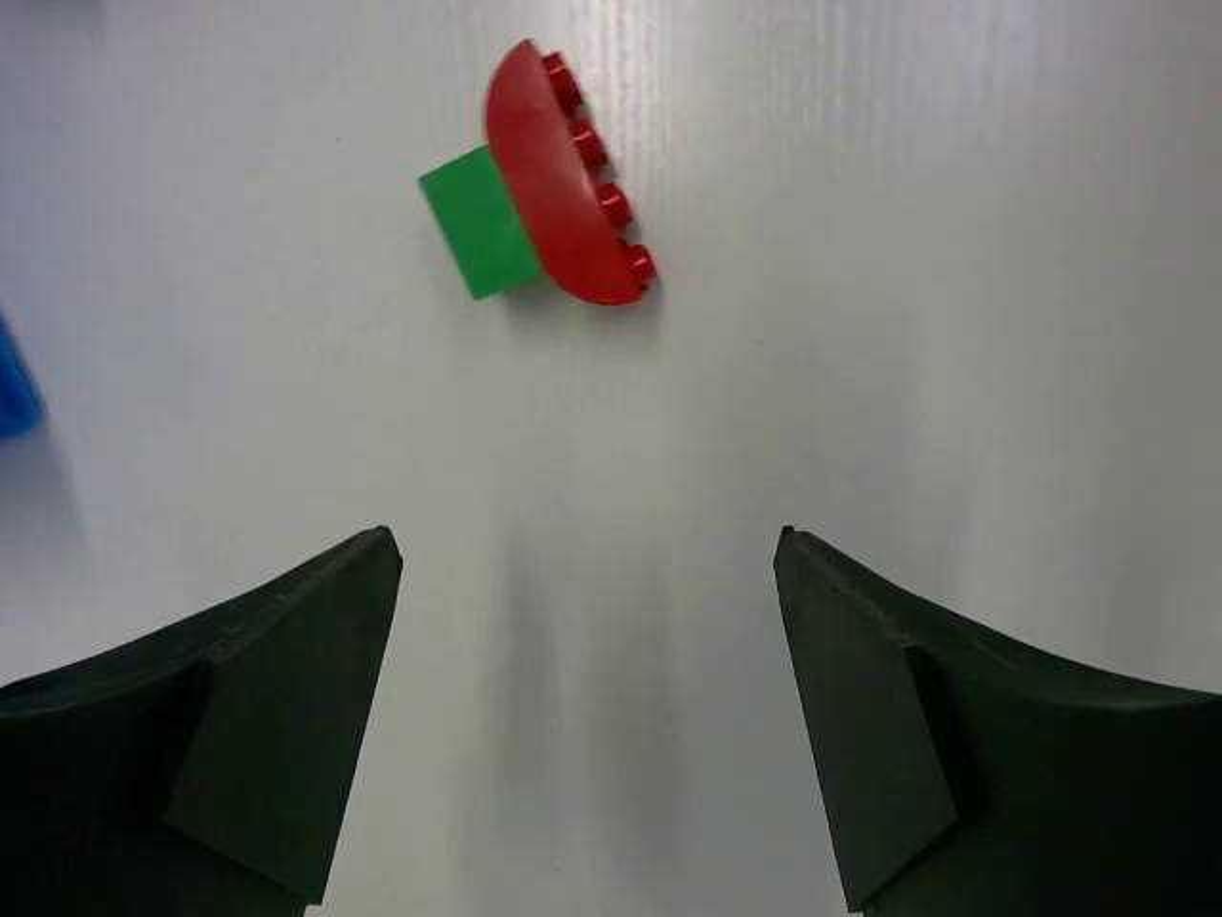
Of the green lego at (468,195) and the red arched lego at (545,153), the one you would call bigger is the red arched lego.
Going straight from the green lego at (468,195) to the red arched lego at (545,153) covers 2.1 cm.
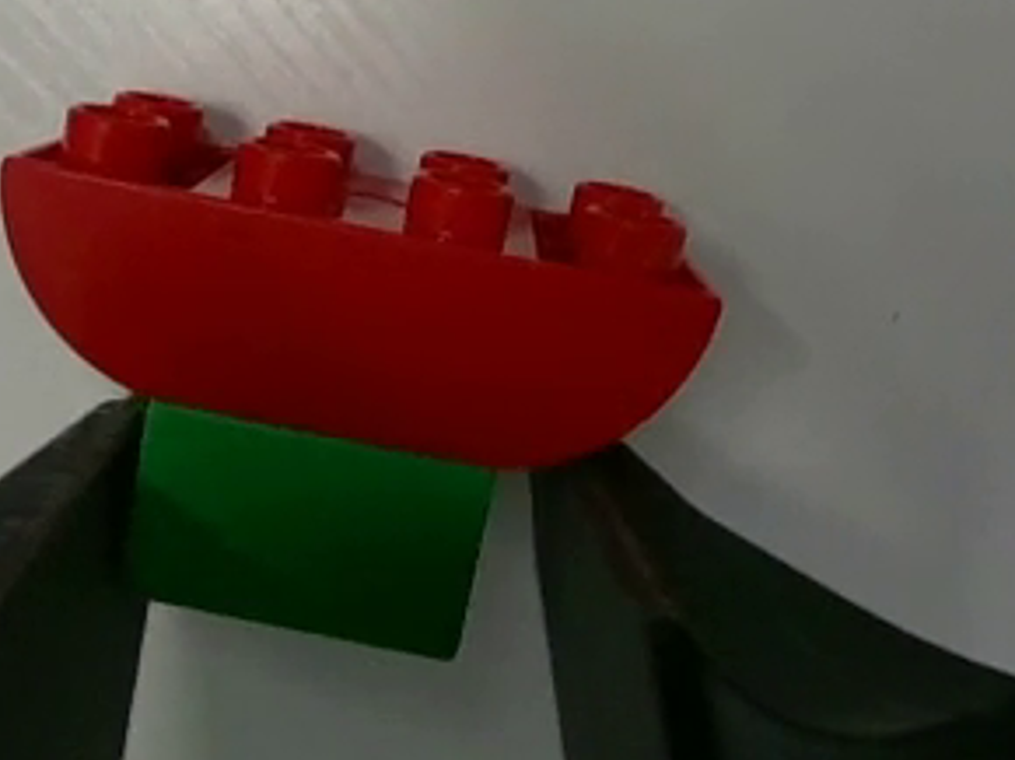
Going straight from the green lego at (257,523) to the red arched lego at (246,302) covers 2.1 cm.
